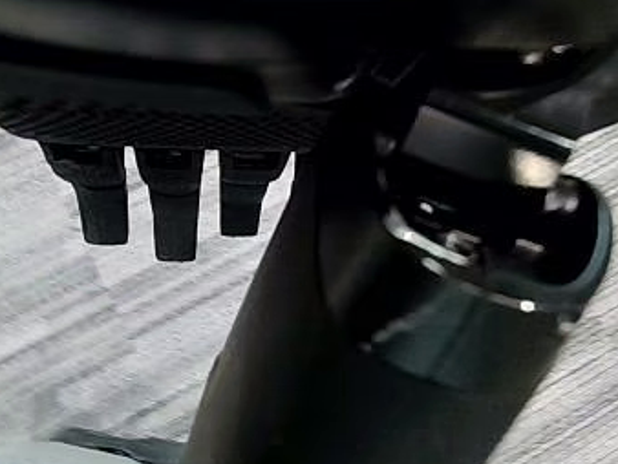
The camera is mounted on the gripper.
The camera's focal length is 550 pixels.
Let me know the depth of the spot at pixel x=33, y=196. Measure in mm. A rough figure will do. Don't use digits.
five hundred eighty-one millimetres

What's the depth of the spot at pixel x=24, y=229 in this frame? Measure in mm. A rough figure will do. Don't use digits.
five hundred seventy-three millimetres

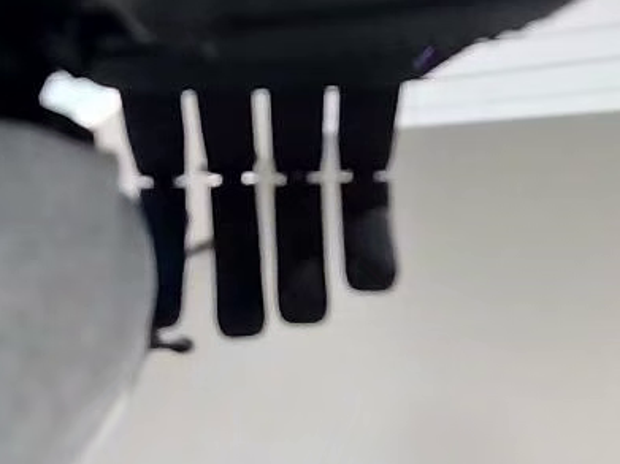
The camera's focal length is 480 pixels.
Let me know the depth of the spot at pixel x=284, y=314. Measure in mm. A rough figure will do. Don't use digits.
one hundred twenty-one millimetres

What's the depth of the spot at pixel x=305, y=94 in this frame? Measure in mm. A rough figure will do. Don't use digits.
ninety-eight millimetres

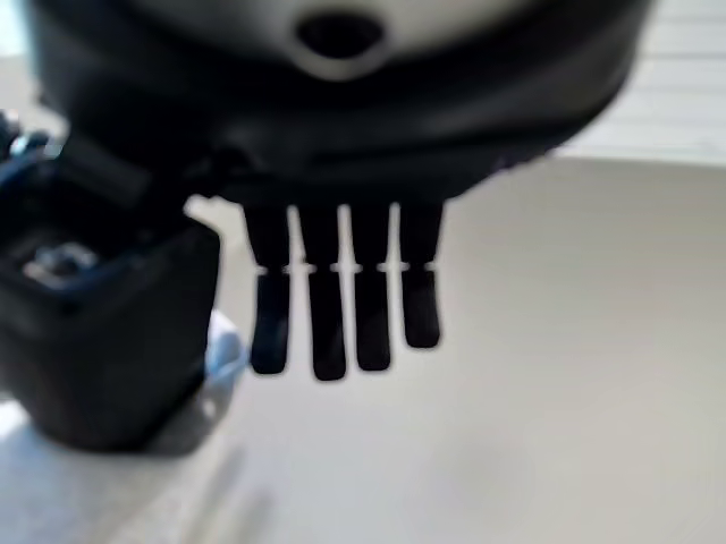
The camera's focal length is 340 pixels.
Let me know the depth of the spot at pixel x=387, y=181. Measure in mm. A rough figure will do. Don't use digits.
sixty-five millimetres

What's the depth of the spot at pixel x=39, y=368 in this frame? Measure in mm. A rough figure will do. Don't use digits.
seventy-five millimetres

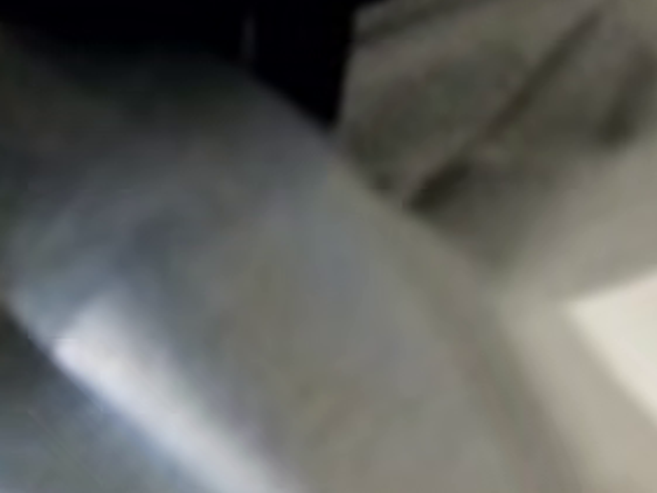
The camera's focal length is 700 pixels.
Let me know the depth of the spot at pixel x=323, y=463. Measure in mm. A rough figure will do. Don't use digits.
eighty-two millimetres

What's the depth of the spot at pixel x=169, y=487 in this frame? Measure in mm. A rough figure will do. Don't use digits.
eighty-one millimetres

